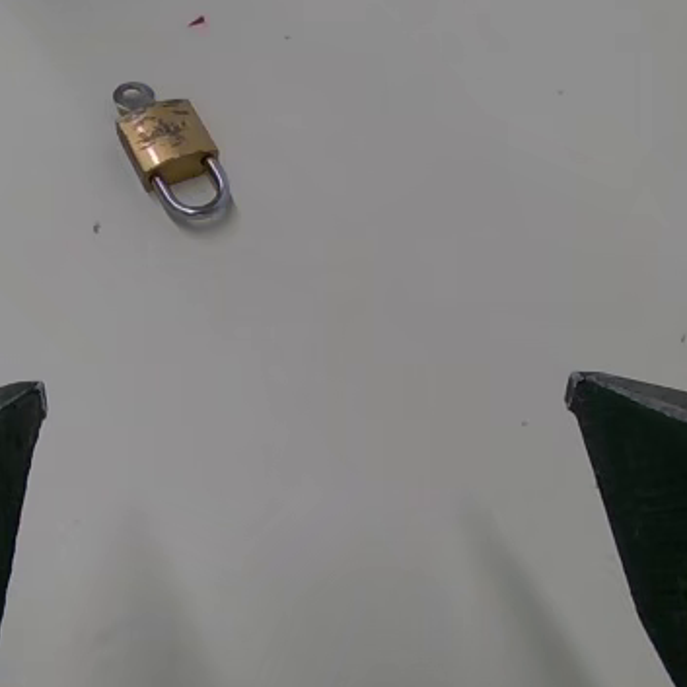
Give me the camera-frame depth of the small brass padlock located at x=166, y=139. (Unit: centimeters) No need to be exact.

22 cm

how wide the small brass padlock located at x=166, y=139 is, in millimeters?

25 mm

